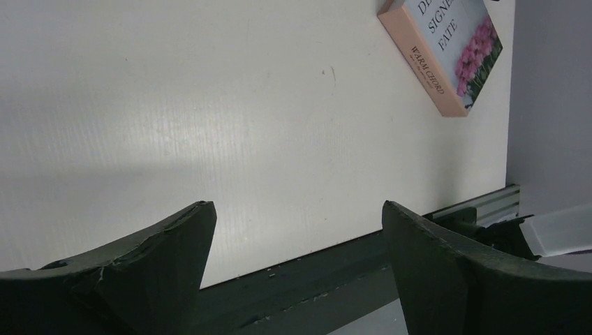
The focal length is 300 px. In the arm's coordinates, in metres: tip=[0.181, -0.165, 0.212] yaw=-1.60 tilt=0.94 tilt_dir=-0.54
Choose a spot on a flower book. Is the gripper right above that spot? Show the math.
Flower book: at (442, 33)
Spot straight below the gripper: (192, 176)
Gap right in the image ~ 0.357 m
Gap up in the image ~ 0.201 m
Image right, in the arm's axes = (cos(yaw), sin(yaw)) = (cos(-1.60), sin(-1.60)) = (-0.029, -1.000)
Image up, in the arm's axes = (-sin(yaw), cos(yaw)) = (1.000, -0.029)
Move = gap right * image right + gap up * image up = 0.357 * (-0.029, -1.000) + 0.201 * (1.000, -0.029) = (0.191, -0.363) m
Goal = tip + move = (0.181, -0.165) + (0.191, -0.363) = (0.372, -0.528) m
Distance to move = sqrt(0.191**2 + (-0.363)**2) = 0.410 m
Lined up (within 0.02 m)? 0.410 >= 0.02, so no
